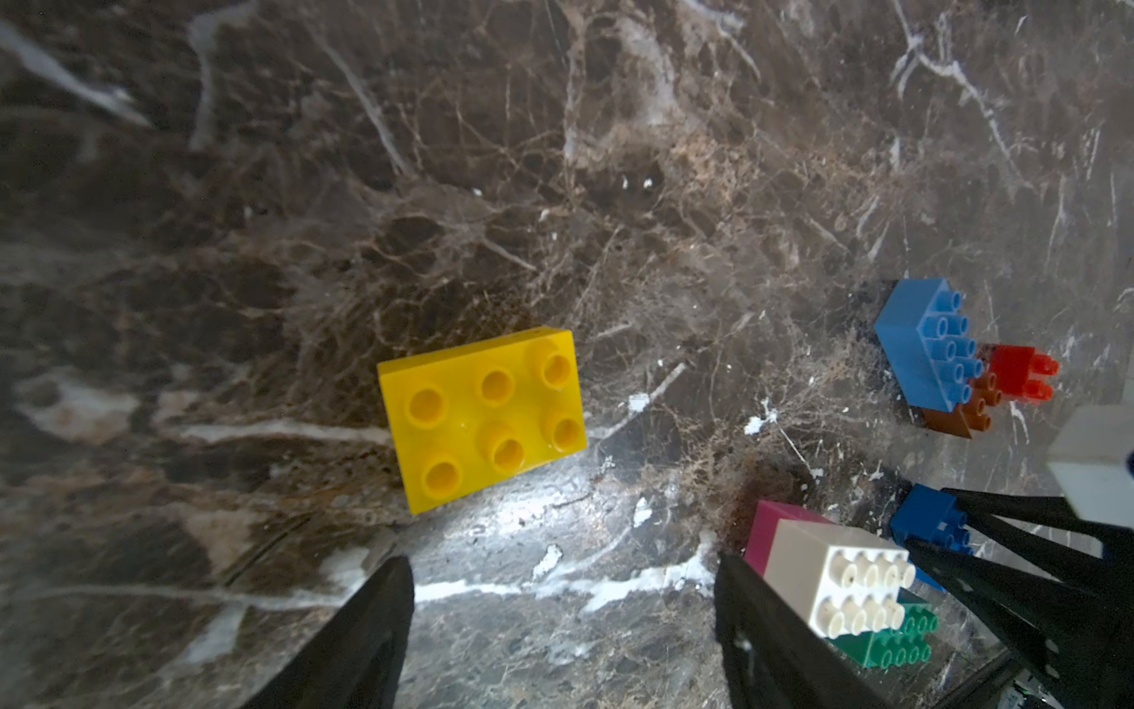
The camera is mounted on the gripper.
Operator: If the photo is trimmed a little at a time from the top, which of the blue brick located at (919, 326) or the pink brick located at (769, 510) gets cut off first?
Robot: the blue brick
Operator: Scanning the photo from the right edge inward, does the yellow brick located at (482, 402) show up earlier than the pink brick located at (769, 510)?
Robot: no
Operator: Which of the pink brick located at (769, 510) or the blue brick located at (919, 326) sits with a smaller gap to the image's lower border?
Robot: the pink brick
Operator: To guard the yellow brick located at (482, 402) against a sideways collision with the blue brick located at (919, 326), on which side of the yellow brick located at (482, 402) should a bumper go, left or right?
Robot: right
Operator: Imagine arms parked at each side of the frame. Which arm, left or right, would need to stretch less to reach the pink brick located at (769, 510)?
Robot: right
